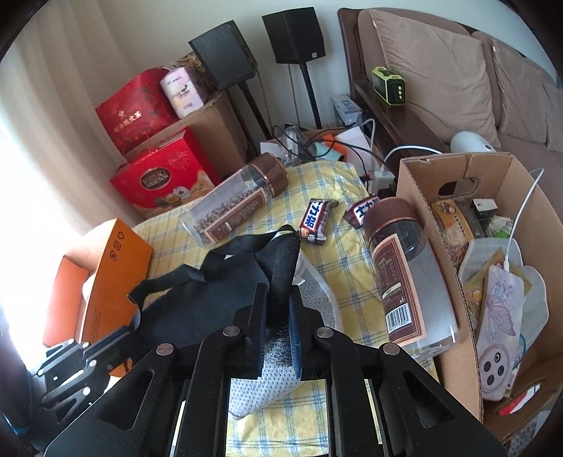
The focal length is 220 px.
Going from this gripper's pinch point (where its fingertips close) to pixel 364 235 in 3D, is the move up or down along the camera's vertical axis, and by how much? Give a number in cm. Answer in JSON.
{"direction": "up", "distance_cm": 3.5}

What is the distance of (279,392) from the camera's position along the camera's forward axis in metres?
0.156

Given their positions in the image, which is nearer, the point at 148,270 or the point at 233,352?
the point at 233,352

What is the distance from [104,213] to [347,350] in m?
0.689

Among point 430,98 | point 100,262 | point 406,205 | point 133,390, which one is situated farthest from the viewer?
point 430,98

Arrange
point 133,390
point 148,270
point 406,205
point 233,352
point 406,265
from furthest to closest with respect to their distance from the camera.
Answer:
point 148,270 > point 406,205 > point 406,265 > point 233,352 > point 133,390

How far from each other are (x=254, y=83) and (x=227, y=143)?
0.348 meters

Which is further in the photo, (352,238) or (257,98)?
(257,98)

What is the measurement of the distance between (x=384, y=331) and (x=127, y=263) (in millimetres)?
357

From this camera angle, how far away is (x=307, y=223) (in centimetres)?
26.8

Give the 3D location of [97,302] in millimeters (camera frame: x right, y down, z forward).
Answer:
(-235, 91, 203)

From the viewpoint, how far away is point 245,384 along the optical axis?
0.551 feet

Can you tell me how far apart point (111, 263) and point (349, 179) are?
385mm

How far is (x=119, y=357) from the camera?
0.109m

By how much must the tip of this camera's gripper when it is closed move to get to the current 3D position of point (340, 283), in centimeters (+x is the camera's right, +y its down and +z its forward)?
(6.9, 1.8, 9.6)

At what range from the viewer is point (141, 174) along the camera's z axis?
56.1 centimetres

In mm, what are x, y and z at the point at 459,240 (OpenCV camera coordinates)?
(245, 9, 212)

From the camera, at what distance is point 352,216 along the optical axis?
0.829 feet

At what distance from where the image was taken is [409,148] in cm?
35.1

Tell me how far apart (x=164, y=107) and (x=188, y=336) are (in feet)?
2.154

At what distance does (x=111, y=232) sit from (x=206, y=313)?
0.777 ft

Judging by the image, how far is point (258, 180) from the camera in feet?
0.956

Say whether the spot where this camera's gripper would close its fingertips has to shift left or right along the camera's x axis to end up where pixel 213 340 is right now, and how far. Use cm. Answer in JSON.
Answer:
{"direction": "left", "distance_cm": 2.4}

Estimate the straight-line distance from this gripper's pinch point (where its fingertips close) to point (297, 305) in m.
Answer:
0.031

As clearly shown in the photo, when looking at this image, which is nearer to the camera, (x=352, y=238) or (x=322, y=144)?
(x=352, y=238)

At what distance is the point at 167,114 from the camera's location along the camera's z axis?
0.532 m

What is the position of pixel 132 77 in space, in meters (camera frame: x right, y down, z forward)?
(-0.606, -0.658, 0.578)
